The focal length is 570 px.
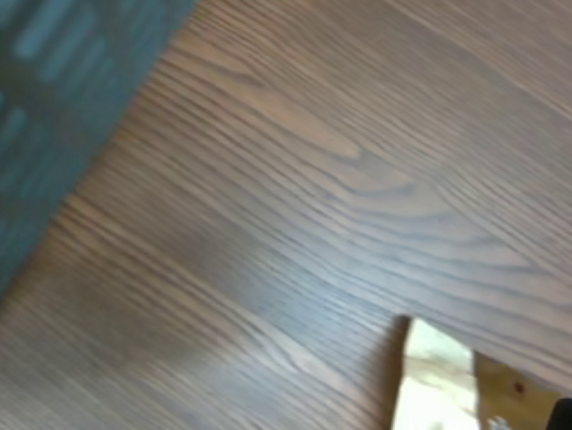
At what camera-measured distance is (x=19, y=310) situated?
0.322m

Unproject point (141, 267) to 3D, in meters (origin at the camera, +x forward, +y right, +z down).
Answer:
(0.335, -0.088, 0.032)

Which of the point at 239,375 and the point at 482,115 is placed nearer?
the point at 239,375

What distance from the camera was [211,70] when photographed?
0.350m

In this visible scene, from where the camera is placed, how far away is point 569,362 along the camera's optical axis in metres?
0.368

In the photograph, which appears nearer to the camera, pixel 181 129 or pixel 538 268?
pixel 181 129

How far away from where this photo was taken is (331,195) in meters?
0.354

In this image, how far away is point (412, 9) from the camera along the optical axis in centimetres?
37.0

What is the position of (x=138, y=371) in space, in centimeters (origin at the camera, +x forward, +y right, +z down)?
(33.0, -8.9, 9.4)

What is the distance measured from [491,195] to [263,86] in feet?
0.515

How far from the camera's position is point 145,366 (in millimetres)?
331

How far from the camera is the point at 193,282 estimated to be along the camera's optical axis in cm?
33.8

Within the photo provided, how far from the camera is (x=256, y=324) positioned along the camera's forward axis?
342 millimetres

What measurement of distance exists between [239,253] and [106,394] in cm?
11.6

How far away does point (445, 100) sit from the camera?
36.9 cm

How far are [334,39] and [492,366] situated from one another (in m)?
0.222

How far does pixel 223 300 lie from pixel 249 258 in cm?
3.0

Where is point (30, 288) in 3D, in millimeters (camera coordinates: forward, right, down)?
(324, -154, 44)

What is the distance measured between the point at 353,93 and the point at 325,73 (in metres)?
0.021

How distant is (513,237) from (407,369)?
4.49 inches

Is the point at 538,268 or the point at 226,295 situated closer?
the point at 226,295
